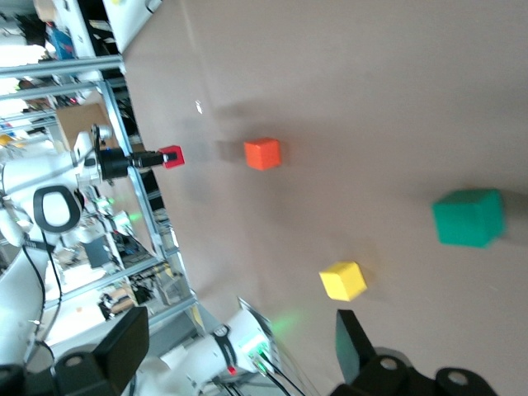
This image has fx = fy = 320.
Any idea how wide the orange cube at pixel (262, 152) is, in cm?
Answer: The orange cube at pixel (262, 152) is approximately 7.0 centimetres in width.
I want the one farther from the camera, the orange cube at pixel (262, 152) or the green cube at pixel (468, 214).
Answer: Depth comparison of the orange cube at pixel (262, 152) and the green cube at pixel (468, 214): the farther is the orange cube.
